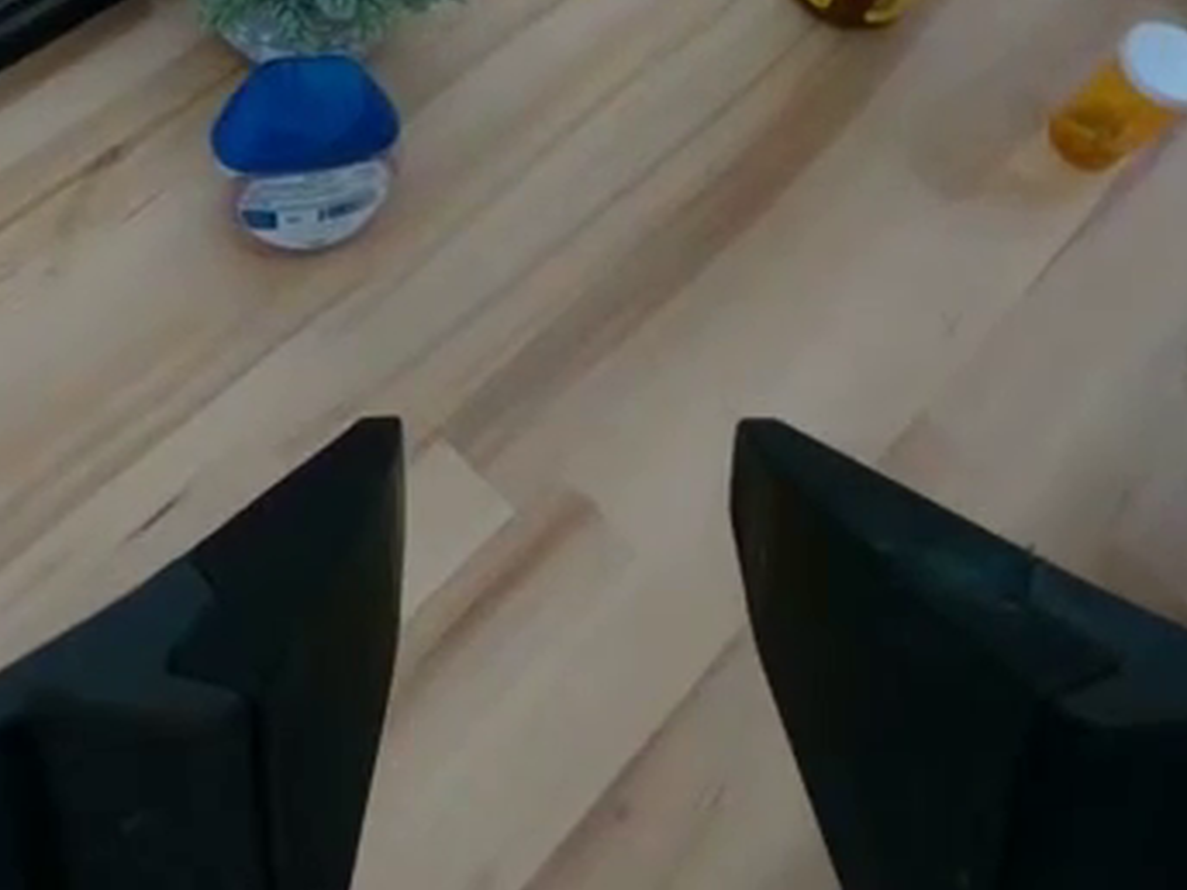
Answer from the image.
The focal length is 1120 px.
If someone at the camera is told to take the rightmost of the two, which do they pick, the small orange bottle at pixel (1154, 81) or the blue-capped bottle at pixel (305, 136)?
The small orange bottle

Would choosing the small orange bottle at pixel (1154, 81) be an error if the request was for whichever of the small orange bottle at pixel (1154, 81) and the blue-capped bottle at pixel (305, 136) is further right in the image?
No

